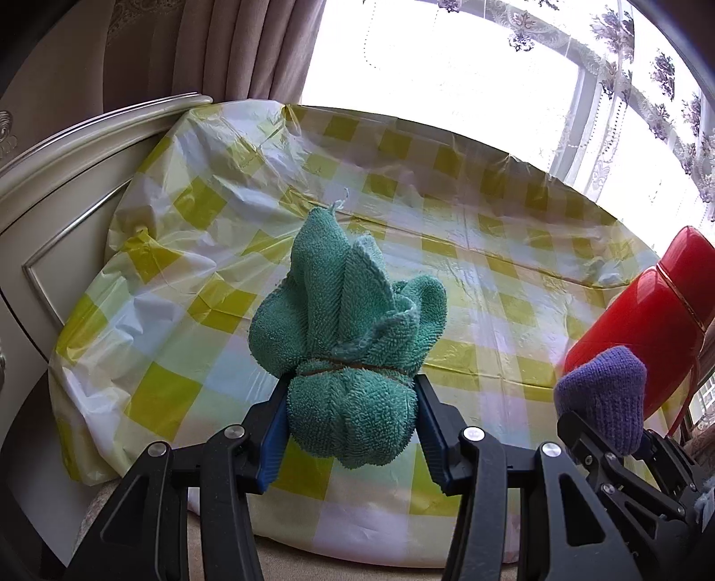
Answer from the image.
Which would the camera see as farther away: the surface at [311, 245] or the surface at [250, 271]?
Answer:
The surface at [250, 271].
Report the depth value at the surface at [314, 394]. Measure in mm.
Answer:
Approx. 94 millimeters.
camera to the surface at [494, 416] distance pls
Measure in mm.
Answer:
Approx. 202 millimeters.
What's the distance from my viewpoint to the surface at [128, 399] in mm?
Answer:
Approx. 157 millimeters.
Say which is more distant from the camera: the surface at [400, 139] or the surface at [323, 301].
Answer:
The surface at [400, 139].
What's the length of the vector from the surface at [323, 301] to the surface at [494, 416] in mm?
Answer:
Approx. 189 millimeters.
Tell me the distance between the surface at [314, 394] and the surface at [400, 139]. Measure in mm.
Answer:
Approx. 525 millimeters.
